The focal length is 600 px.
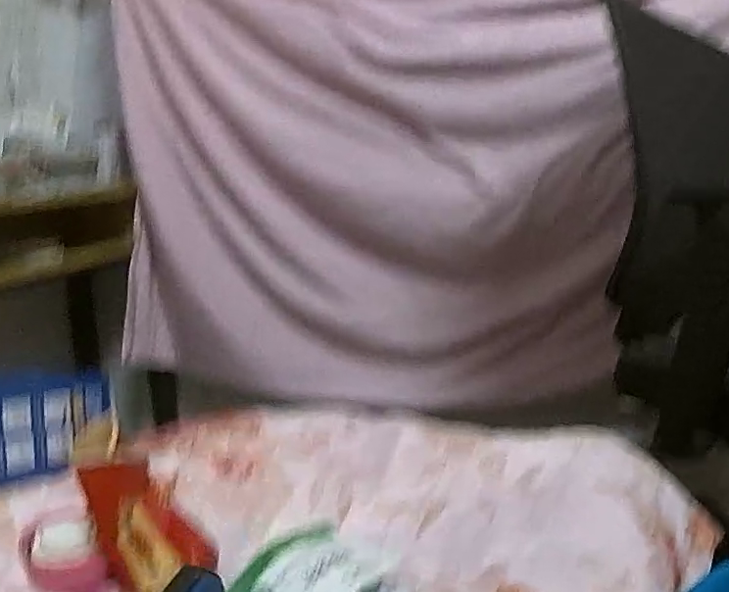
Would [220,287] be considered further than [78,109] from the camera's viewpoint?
No

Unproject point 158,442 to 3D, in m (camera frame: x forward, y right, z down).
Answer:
(0.424, -0.157, 0.102)

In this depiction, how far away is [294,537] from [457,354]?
2.909 feet

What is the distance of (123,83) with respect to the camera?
4.138ft

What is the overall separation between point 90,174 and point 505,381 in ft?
3.450

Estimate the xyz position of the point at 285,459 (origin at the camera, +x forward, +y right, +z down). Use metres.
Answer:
(0.381, -0.053, 0.104)

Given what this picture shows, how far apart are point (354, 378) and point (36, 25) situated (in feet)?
4.145

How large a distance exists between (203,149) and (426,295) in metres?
0.569

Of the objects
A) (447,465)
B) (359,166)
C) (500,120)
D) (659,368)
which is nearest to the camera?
(447,465)

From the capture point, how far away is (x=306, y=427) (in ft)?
1.359

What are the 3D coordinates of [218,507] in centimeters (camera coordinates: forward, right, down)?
(33.9, -9.1, 12.2)

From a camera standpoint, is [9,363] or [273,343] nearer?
[273,343]

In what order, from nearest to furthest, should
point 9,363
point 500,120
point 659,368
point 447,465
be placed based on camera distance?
point 447,465, point 659,368, point 500,120, point 9,363

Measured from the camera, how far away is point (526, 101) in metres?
1.011

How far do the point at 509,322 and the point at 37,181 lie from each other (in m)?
1.016

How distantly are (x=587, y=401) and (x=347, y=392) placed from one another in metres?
0.469

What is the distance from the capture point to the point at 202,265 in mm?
1263

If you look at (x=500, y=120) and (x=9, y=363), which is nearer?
(x=500, y=120)

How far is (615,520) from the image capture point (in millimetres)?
274

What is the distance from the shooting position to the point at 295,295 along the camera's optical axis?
3.938 feet

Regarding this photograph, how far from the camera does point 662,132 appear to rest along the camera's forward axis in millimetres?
622

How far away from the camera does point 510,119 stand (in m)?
1.026

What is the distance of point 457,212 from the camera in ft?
3.522
